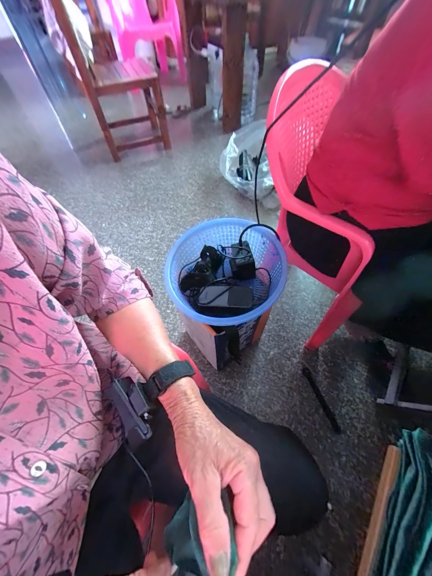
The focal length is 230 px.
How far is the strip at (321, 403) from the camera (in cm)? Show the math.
Edge pixels: (303, 366), (340, 434)
Actual size ≈ 25.8 cm
Size in pixels = √((340 − 303)² + (434 − 366)²) = 77 px
Distance from the camera = focal length × actual size / size in pixels = 230 × 25.8 / 77 = 77.1 cm
